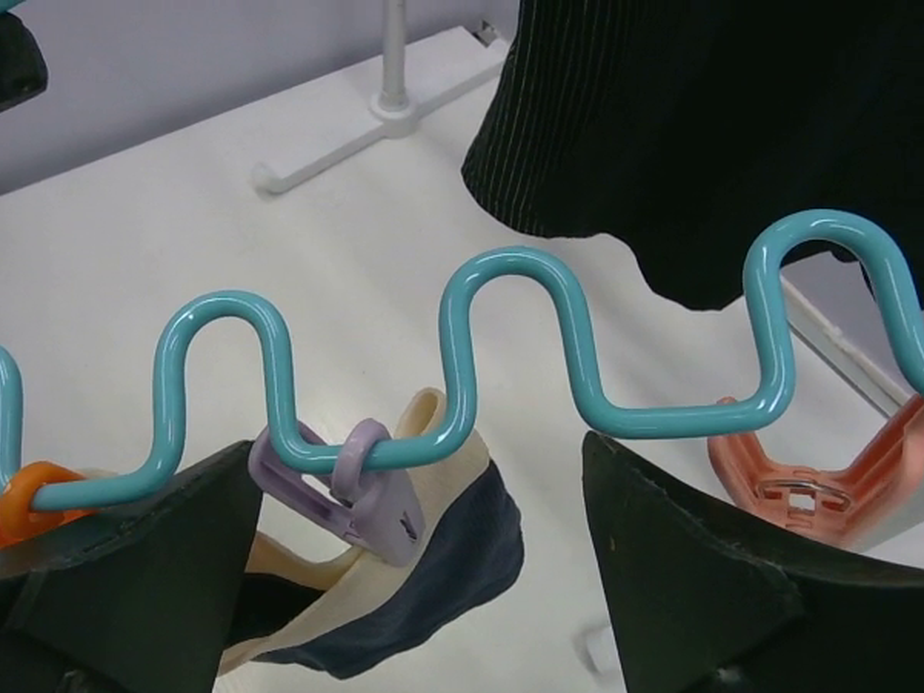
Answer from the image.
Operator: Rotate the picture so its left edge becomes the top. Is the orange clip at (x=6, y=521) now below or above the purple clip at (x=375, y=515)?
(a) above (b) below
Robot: (a) above
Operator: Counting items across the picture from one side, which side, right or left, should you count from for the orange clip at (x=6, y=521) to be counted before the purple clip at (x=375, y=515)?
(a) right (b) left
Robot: (b) left
